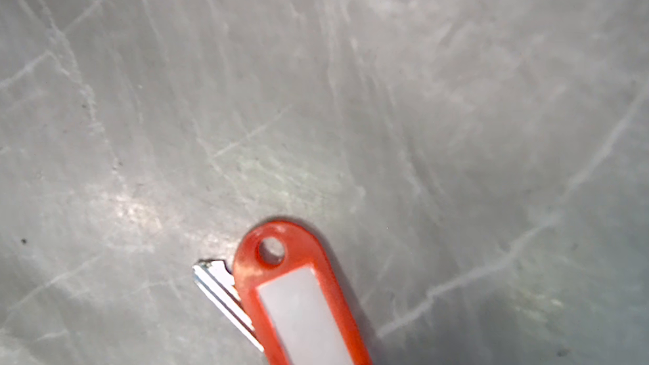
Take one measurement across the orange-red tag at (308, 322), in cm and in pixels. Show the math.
True size ≈ 2.2 cm
Edge pixels: (261, 343), (348, 305)
Size in pixels = sqrt((348 - 261)^2 + (343 - 305)^2) = 95 px
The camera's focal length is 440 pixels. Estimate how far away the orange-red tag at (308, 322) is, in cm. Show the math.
Depth = focal length * true size / size in pixels = 440 * 2.2 / 95 = 10.2 cm
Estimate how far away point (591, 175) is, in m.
0.090
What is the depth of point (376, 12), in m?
0.090
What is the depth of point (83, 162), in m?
0.104
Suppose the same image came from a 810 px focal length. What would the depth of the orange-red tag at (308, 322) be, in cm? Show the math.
Depth = focal length * true size / size in pixels = 810 * 2.2 / 95 = 18.8 cm
